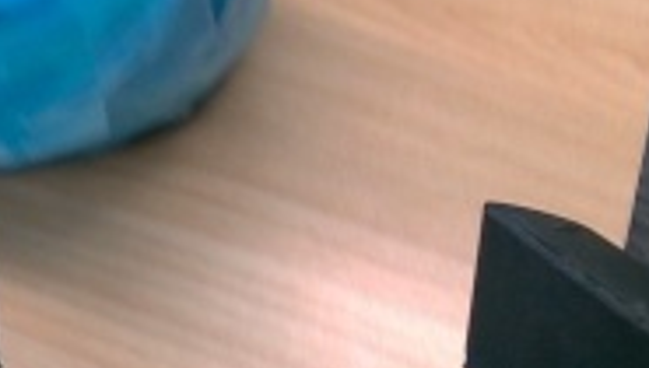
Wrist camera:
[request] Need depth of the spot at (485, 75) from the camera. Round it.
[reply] I'd estimate 27 cm.
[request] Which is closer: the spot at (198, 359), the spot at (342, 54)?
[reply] The spot at (198, 359) is in front.
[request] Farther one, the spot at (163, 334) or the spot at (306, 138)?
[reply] The spot at (306, 138) lies farther out.
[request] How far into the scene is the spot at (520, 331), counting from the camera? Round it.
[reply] Close to 9 cm.
